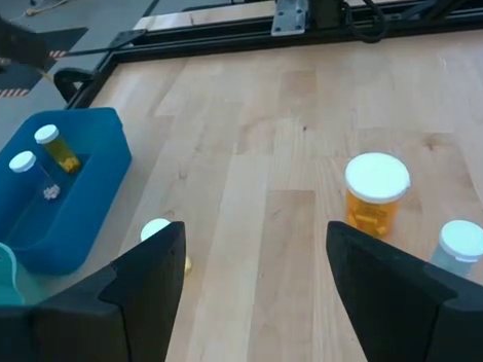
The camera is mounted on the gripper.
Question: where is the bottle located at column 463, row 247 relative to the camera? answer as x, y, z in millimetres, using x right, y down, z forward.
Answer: (149, 42, 207)

